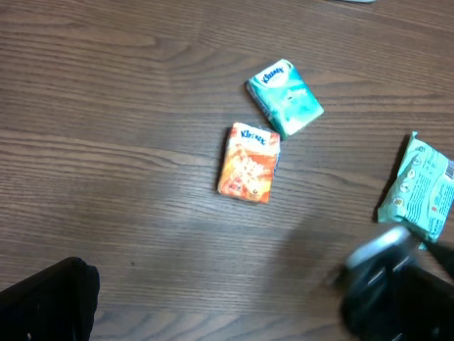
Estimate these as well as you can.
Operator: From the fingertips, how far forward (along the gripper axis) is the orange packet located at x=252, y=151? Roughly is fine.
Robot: 22 centimeters
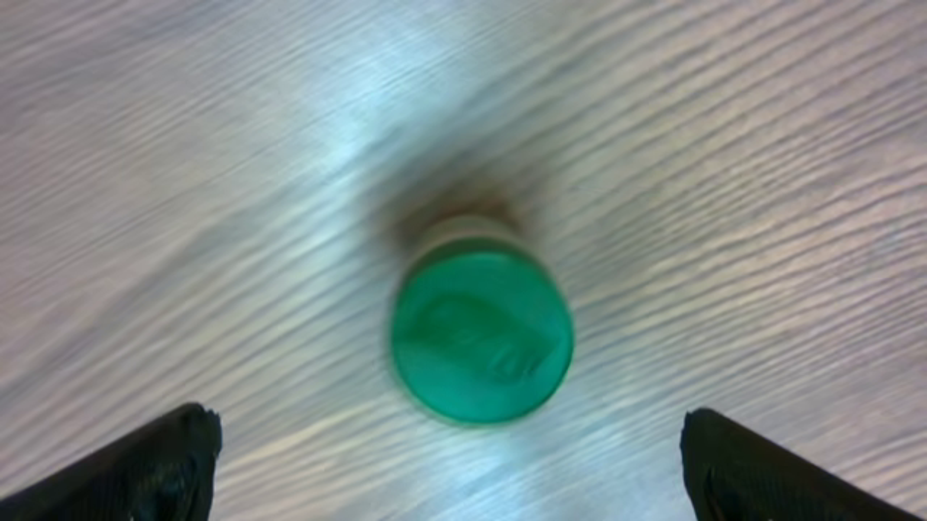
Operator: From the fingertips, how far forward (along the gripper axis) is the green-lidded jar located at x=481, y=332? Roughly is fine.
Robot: 6 centimeters
